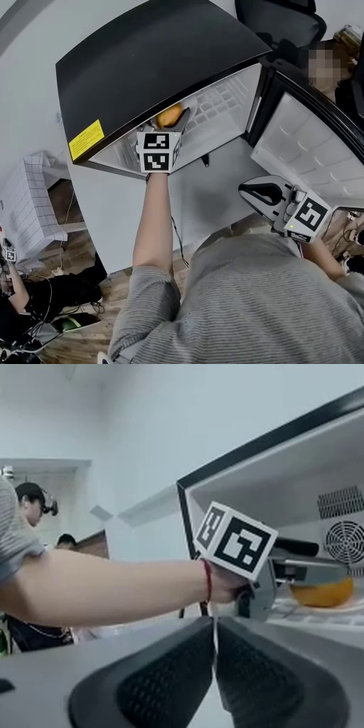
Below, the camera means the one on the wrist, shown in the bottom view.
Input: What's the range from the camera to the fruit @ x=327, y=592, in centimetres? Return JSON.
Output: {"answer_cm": 28.7}
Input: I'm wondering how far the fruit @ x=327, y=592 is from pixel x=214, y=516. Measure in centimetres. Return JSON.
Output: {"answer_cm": 19.6}
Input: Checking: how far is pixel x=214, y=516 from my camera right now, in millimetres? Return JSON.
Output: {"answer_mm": 276}
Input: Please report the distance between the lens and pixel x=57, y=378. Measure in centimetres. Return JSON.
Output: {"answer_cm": 207.5}
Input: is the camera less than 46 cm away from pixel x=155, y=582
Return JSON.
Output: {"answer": true}
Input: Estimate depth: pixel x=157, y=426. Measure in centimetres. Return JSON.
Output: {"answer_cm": 151.7}
